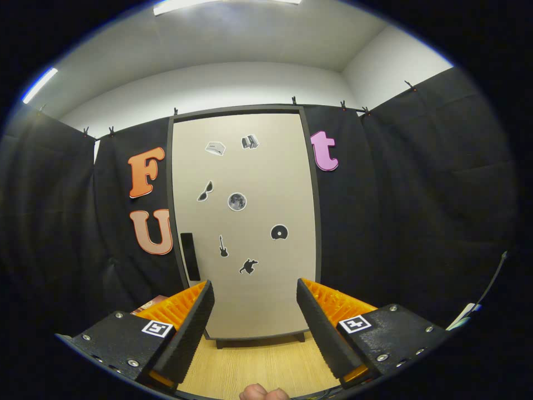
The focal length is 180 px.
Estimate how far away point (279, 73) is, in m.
1.287
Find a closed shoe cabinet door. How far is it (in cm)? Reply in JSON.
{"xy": [244, 221], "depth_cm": 46.0}
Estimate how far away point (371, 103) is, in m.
1.212
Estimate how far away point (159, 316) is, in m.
0.081
